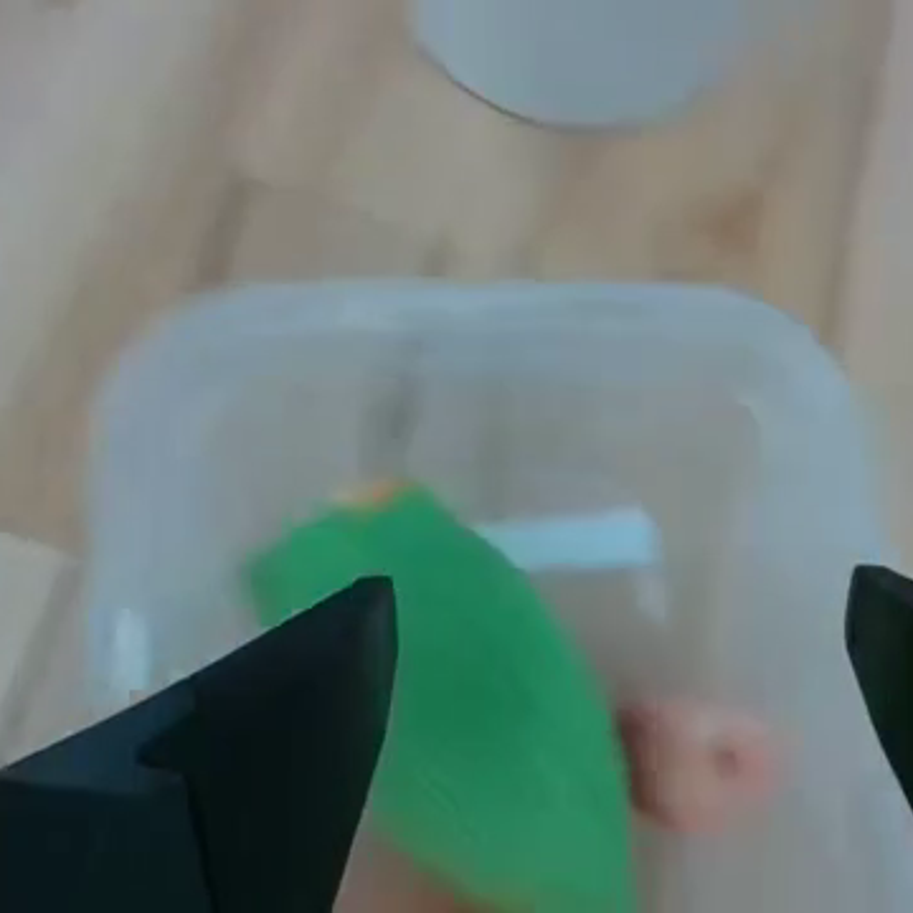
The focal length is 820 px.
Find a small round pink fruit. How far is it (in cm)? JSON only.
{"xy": [701, 751], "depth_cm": 14.7}
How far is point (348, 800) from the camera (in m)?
0.088
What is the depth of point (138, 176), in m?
0.178
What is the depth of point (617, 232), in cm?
20.1
